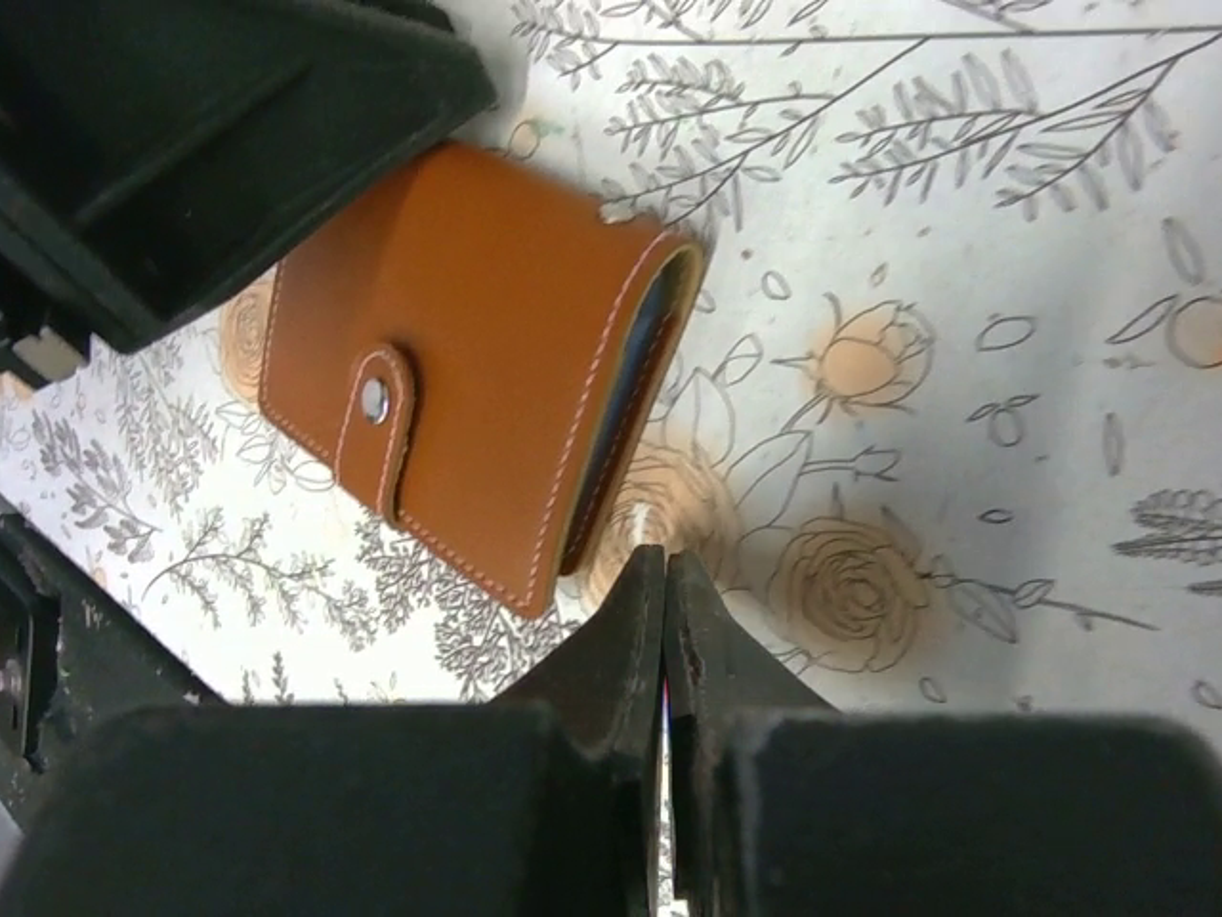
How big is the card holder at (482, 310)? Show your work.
True size ≈ 7.7 cm
Opposite edges: (389, 520), (533, 172)
Size in pixels = √((533 − 389)² + (520 − 172)²) = 377 px
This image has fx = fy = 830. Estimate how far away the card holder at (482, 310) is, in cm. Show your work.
Distance from the camera = focal length × true size ÷ size in pixels = 830 × 7.7 ÷ 377 = 17.0 cm
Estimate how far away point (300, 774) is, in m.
0.032
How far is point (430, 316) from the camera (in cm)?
16.4
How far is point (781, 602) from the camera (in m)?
0.145
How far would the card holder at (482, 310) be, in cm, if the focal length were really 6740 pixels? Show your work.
Distance from the camera = focal length × true size ÷ size in pixels = 6740 × 7.7 ÷ 377 = 137.7 cm
